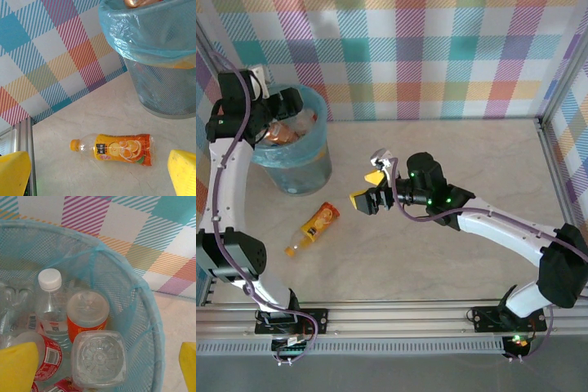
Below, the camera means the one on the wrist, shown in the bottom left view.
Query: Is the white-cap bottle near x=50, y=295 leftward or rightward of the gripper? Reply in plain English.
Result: Relative to the gripper, the white-cap bottle near x=50, y=295 is on the left.
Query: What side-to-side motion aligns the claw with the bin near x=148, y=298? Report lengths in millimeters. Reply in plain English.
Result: The left-right offset of the bin near x=148, y=298 with respect to the end effector is 47 mm right.
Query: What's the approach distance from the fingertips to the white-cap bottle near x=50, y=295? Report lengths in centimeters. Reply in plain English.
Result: Ignoring sideways offset, the white-cap bottle near x=50, y=295 is ahead of the fingertips along the gripper's axis by 16.4 cm.
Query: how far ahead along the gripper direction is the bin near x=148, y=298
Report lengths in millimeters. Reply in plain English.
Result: To be level with the bin near x=148, y=298, the gripper must still advance 109 mm.
